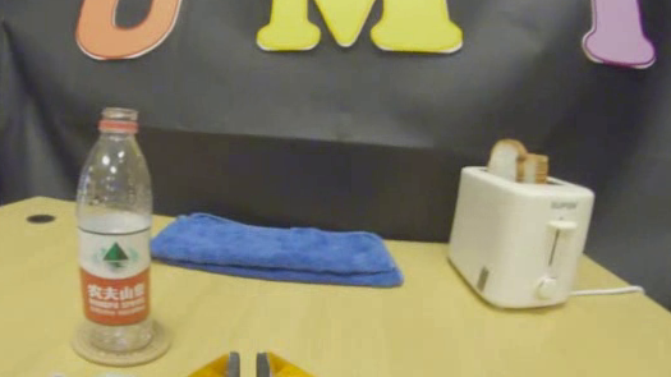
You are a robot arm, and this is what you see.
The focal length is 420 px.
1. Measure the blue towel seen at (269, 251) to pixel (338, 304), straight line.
Somewhere around 16.0 cm.
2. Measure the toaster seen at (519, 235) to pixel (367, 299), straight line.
Somewhere around 20.1 cm.
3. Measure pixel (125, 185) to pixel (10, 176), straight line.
Somewhere around 80.6 cm.
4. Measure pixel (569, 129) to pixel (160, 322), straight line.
Somewhere around 67.5 cm.
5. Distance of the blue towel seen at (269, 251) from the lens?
Depth: 59.5 cm.
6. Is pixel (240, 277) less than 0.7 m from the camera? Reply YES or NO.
YES.
